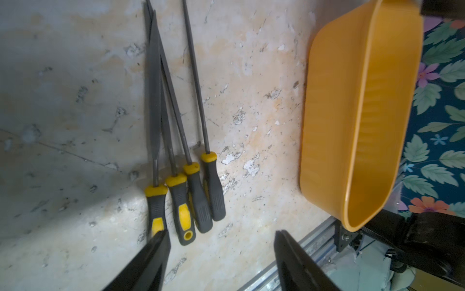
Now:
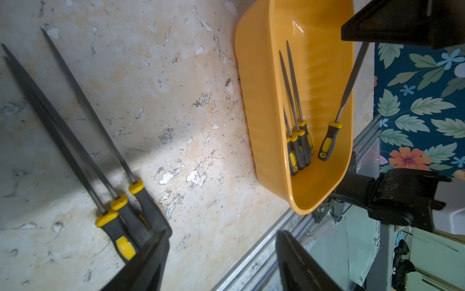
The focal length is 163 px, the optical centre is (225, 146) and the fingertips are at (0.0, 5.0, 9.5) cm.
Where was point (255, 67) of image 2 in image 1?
[333, 73]
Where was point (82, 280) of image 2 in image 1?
[136, 239]
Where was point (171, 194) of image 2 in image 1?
[228, 177]
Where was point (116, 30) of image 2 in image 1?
[226, 8]
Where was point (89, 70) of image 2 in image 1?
[198, 36]
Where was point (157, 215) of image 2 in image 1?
[219, 192]
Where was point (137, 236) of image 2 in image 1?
[198, 207]
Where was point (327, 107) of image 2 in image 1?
[370, 132]
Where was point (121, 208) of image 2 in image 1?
[193, 174]
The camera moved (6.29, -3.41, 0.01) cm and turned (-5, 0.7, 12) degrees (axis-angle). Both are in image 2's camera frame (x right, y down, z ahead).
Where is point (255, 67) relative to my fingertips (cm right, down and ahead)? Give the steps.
In image 1: (333, 73)
Lens distortion: small
Corrected for the turn = (333, 73) rotated by (5, -0.7, -12) degrees = (316, 34)
Shift in x = 316 - 255 = 61 px
Pixels from centre = 316 - 225 = 91 px
Depth = (focal length * move right - pixels from centre * move ahead) / shift = (163 * 6.29 - 91 * 0.01) / 61 = (1025.27 - 0.91) / 61 = 1024.36 / 61 = 16.8 cm
Right of the camera ≈ 3.1 cm
Down from the camera ≈ -7.7 cm
Offset = (right, down, depth) - fingertips = (3.1, -7.7, 16.8) - (0.0, 5.0, 9.5) = (3.1, -12.7, 7.3) cm
Between the fingers? no
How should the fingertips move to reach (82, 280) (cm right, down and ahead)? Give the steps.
In image 1: (136, 239)
Lens distortion: small
Corrected for the turn = (136, 239) rotated by (5, -0.7, -12) degrees = (157, 237)
Shift in x = 157 - 82 = 75 px
Pixels from centre = 157 - 225 = -68 px
Depth = (focal length * move right - pixels from centre * move ahead) / shift = (163 * 6.29 - (-68) * 0.01) / 75 = (1025.27 - (-0.68)) / 75 = 1025.95 / 75 = 13.7 cm
Right of the camera ≈ -12.1 cm
Down from the camera ≈ 10.7 cm
Offset = (right, down, depth) - fingertips = (-12.1, 10.7, 13.7) - (0.0, 5.0, 9.5) = (-12.1, 5.7, 4.2) cm
Between the fingers? no
